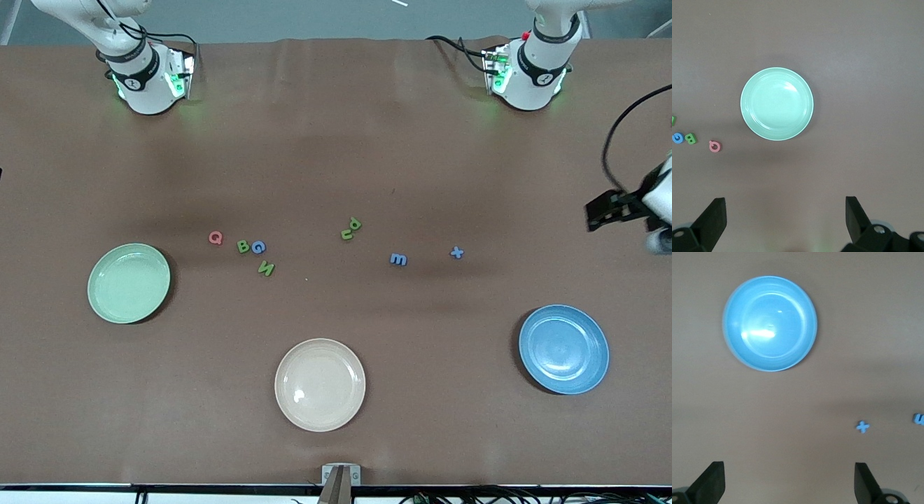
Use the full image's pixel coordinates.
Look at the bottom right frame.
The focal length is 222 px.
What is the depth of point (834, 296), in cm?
48.4
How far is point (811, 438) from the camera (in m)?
0.544
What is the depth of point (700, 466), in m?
0.560
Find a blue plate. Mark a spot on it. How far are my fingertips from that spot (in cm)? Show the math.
Where the fingertips would meet: at (789, 474), depth ≈ 16.4 cm
Blue plate: at (770, 323), depth ≈ 49.1 cm
Forward = object depth − fingertip depth = 49.1 − 16.4 = 32.7 cm
Right of the fingertips ≈ -6.3 cm
Down from the fingertips ≈ -21.4 cm
Straight-line distance = √(forward² + right² + down²) = √(32.7² + (-6.3)² + (-21.4)²) = 39.6 cm
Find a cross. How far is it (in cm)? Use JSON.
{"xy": [862, 427], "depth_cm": 53.4}
